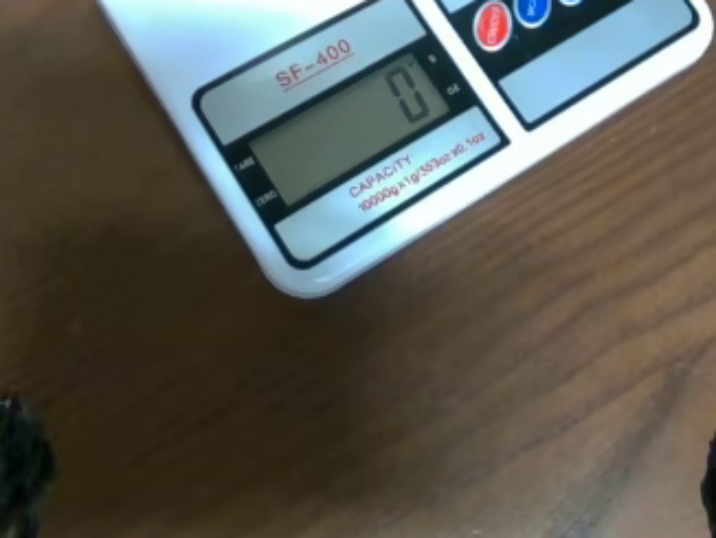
<question>Which direction and how far sideways to align the fingertips with the white scale near (429, 7) (metres)? Reply in plain English.</question>
<answer>Compared with the fingertips, the white scale near (429, 7) sits off to the side by 0.013 metres right.</answer>
<question>Which direction and how far sideways to align the fingertips with the grey display near (374, 110) (metres)? Reply in plain English.</question>
<answer>Compared with the fingertips, the grey display near (374, 110) sits off to the side by 0.002 metres left.</answer>
<question>Going 0.2 metres along the direction the fingers point: short of the grey display near (374, 110) still? Answer yes or no.</question>
<answer>no</answer>
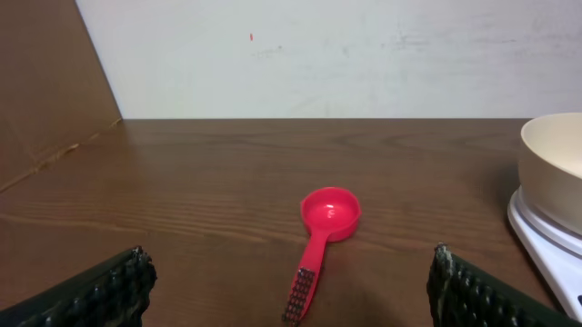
<question>Which direction and how far sideways to align the fingertips with the white scale near (552, 243) (metres)? Reply in plain English.</question>
<answer>Compared with the fingertips, the white scale near (552, 243) sits off to the side by 0.237 metres right.</answer>
<question>Which direction and how far sideways to align the fingertips with the red scoop near (330, 205) (metres)? Reply in plain English.</question>
<answer>Compared with the fingertips, the red scoop near (330, 205) sits off to the side by 0.044 metres right.</answer>
<question>Going 0.07 metres along the direction the fingers point: short of the white scale near (552, 243) still? Answer yes or no.</question>
<answer>yes</answer>
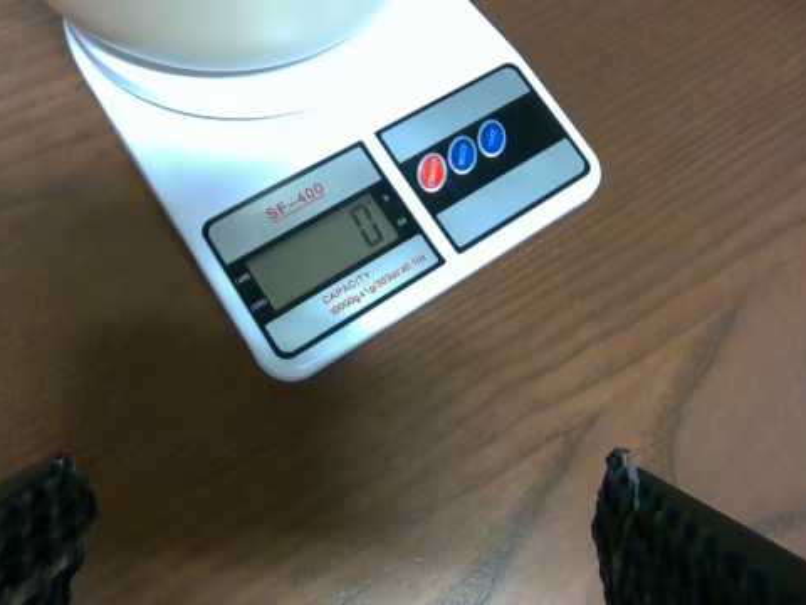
<question>Which direction and how far sideways to align the fingertips with the display near (334, 242) (metres)? Reply in plain English.</question>
<answer>Compared with the fingertips, the display near (334, 242) sits off to the side by 0.004 metres left.</answer>
<question>Which direction and how far sideways to align the fingertips with the scale near (356, 168) (metres)? Reply in plain English.</question>
<answer>Compared with the fingertips, the scale near (356, 168) sits off to the side by 0.004 metres right.</answer>
<question>Going 0.064 metres along the direction the fingers point: short of the display near (334, 242) still? Answer yes or no.</question>
<answer>yes</answer>
